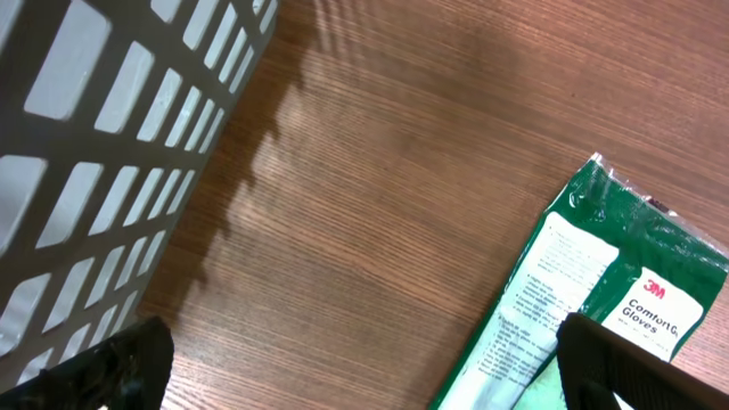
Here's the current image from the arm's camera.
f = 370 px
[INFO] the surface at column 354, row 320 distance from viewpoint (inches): 10.0
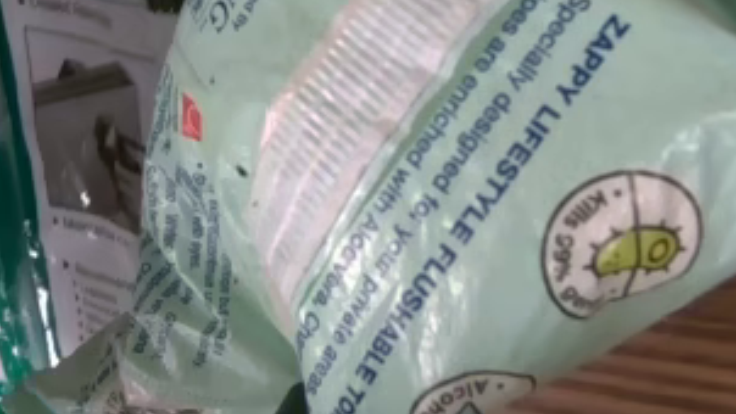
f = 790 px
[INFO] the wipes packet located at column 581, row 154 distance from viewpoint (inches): 2.7
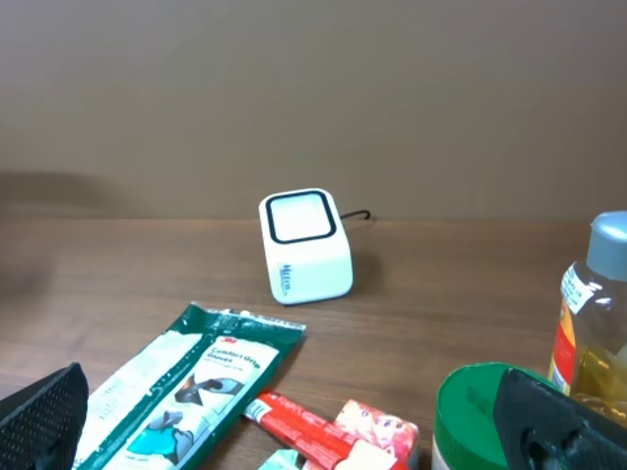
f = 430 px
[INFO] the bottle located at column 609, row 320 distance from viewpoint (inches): 8.8
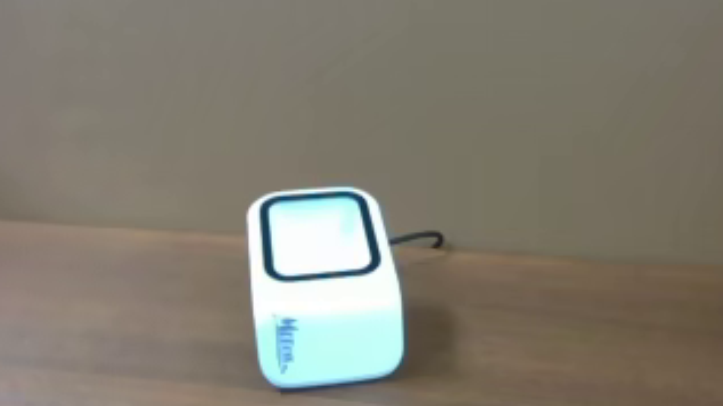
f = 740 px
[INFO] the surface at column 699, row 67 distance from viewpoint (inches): 21.1
